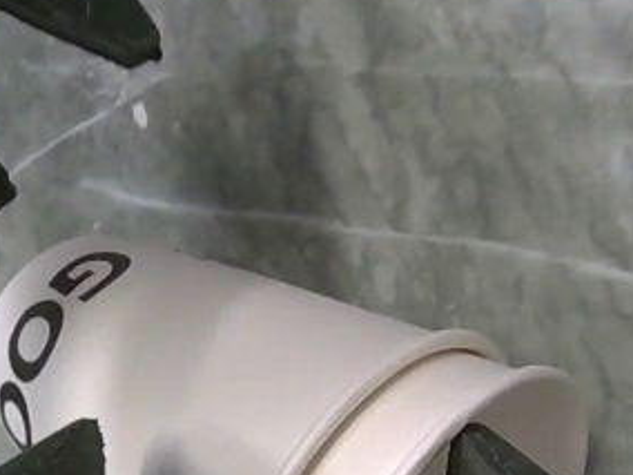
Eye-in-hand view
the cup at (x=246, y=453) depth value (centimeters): 14.1
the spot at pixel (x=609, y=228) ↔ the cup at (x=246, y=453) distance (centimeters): 9.8
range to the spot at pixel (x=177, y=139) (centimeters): 26.2
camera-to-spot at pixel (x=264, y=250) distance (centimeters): 24.3
